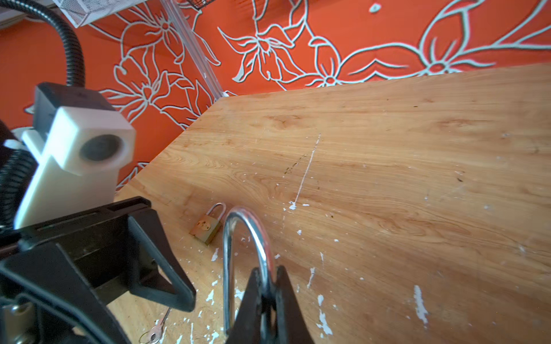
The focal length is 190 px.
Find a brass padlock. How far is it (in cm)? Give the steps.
Pixel: (207, 226)
Edge pixels: (198, 238), (224, 203)
Size in pixels = √((224 - 198)² + (238 - 203)²) = 44 px
True size ≈ 7.3 cm
Depth = focal length × true size / size in pixels = 190 × 7.3 / 44 = 31.5 cm
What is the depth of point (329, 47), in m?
0.50
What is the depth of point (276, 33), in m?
0.55
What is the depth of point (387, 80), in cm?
44.0
